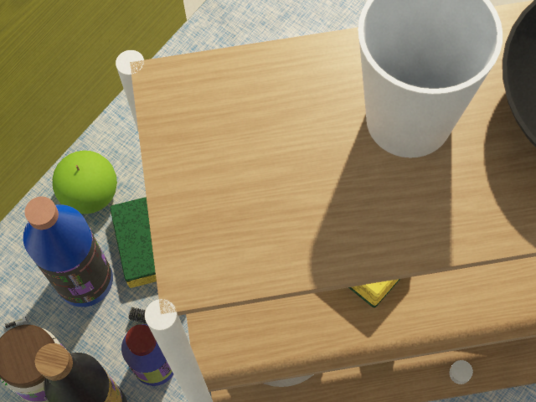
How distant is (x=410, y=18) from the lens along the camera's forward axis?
579 millimetres

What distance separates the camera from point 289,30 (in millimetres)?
1227

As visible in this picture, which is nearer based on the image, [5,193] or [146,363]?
[146,363]

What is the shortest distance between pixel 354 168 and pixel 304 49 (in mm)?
99

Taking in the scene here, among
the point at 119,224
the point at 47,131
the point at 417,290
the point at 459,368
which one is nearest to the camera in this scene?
the point at 417,290

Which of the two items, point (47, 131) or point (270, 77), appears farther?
point (47, 131)

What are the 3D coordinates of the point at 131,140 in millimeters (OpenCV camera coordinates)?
(-172, -76, 1168)

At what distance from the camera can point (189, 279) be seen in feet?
1.935

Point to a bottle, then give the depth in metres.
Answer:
(74, 377), 0.854 metres

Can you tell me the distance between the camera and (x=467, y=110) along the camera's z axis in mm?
633

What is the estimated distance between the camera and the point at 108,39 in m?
1.551

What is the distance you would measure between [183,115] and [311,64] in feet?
0.318

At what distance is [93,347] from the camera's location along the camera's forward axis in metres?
1.063

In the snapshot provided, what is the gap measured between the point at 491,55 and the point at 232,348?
384 millimetres

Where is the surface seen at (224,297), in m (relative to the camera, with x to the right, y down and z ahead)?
(-0.028, 0.061, 0.584)

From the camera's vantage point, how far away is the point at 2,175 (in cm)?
151.5

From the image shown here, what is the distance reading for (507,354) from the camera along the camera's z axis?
3.410ft
